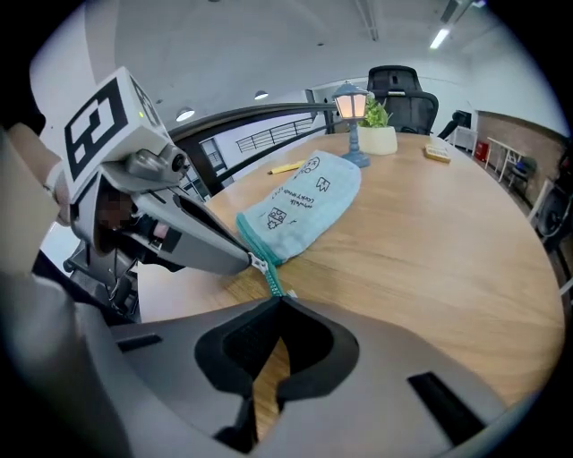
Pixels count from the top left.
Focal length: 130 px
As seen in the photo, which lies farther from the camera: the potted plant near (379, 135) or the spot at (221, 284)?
the potted plant near (379, 135)

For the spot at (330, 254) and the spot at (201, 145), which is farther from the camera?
the spot at (201, 145)

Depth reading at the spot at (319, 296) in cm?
about 10.6 centimeters

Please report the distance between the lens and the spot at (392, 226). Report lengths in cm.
about 13.3 centimeters

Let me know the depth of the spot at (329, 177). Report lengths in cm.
about 15.6 centimeters

